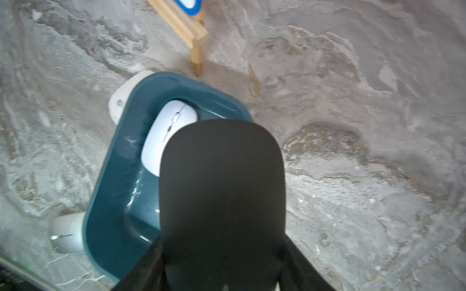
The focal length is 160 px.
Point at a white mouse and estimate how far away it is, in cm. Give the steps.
Pixel: (177, 115)
Edge pixels: (144, 166), (186, 104)
Size in the image = sqrt((186 - 144)**2 + (166 - 104)**2) = 75 px
Physical size ~ 10.6 cm
Depth = focal length * physical size / size in the image = 160 * 10.6 / 75 = 22.6 cm
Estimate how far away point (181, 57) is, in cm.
25.9
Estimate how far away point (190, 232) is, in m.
0.072
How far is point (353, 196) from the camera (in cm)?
23.0
